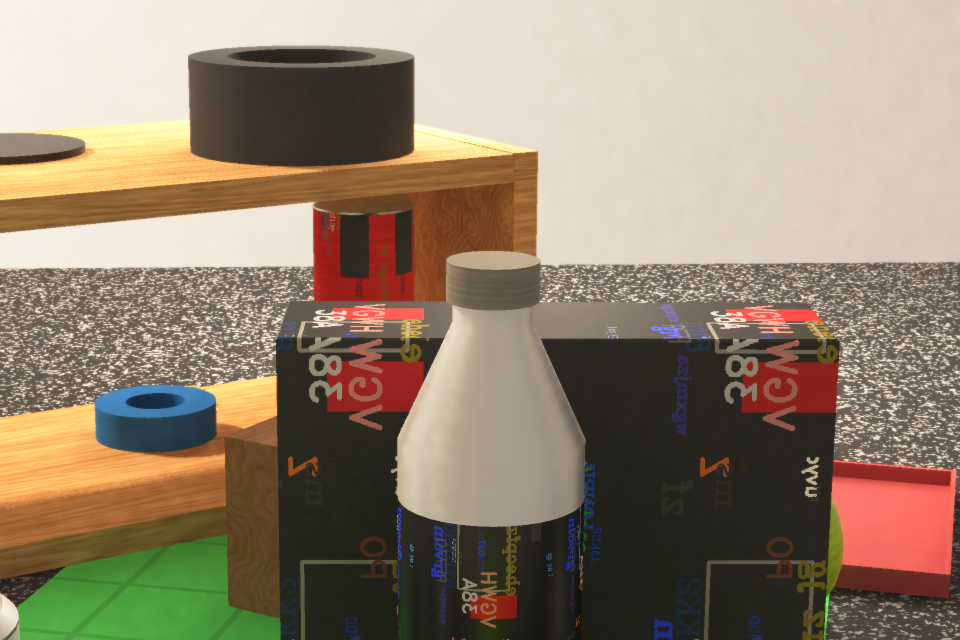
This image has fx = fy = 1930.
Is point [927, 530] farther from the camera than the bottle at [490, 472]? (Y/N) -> Y
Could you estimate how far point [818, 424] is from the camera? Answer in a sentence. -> It's 68.5 cm away.
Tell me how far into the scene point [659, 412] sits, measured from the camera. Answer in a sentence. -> That's 68.3 cm.
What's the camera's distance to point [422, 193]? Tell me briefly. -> Looks like 106.5 cm.
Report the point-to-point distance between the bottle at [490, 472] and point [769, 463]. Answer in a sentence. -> I get 13.5 cm.
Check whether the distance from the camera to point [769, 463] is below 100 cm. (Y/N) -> Y
